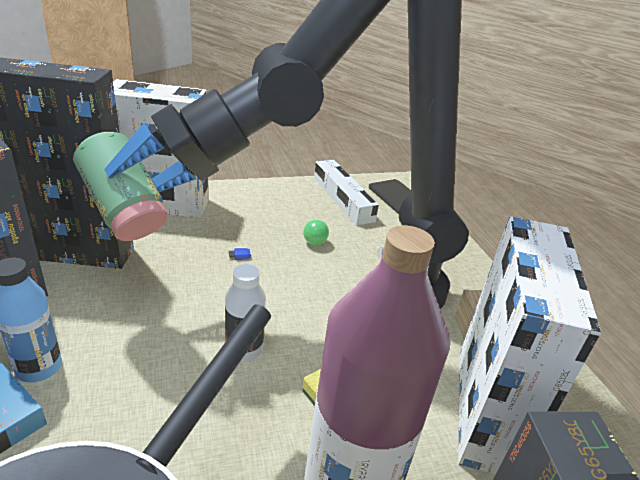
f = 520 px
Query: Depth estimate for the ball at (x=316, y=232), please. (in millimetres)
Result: Approx. 825 millimetres.
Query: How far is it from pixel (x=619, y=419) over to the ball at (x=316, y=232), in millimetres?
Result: Approx. 476 millimetres.
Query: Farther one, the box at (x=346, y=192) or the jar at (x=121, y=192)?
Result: The box.
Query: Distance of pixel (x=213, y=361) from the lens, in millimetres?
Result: Approx. 459 millimetres.
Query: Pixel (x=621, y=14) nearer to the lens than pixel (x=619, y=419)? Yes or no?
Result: No.
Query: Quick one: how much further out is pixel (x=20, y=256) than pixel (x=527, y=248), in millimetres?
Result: Approx. 130 millimetres.
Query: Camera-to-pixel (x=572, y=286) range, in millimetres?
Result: Approx. 463 millimetres.
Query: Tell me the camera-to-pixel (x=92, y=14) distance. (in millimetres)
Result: Approx. 2639 millimetres.
